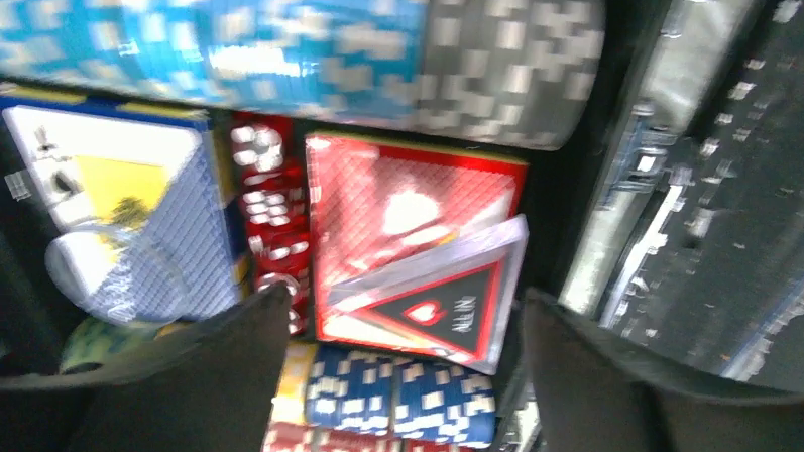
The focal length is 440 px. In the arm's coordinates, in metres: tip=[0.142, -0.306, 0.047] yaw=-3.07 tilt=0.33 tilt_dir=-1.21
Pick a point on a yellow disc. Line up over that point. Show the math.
Yellow disc: pixel (290, 401)
Going straight down, the gripper lands at: (409, 287)
Gap right in the image ≈ -0.050 m
Gap up in the image ≈ -0.059 m
Image right, in the arm's axes = (cos(yaw), sin(yaw)) = (cos(-3.07), sin(-3.07)) = (-0.997, -0.072)
Image up, in the arm's axes = (-sin(yaw), cos(yaw)) = (0.072, -0.997)
Move = gap right × image right + gap up × image up = -0.050 × (-0.997, -0.072) + (-0.059) × (0.072, -0.997) = (0.046, 0.062) m
Target = tip + move = (0.142, -0.306) + (0.046, 0.062) = (0.188, -0.244) m
Length of the move = √(0.046² + 0.062²) = 0.077 m
Lined up before the move (within 0.02 m)? 0.077 ≥ 0.02, so no
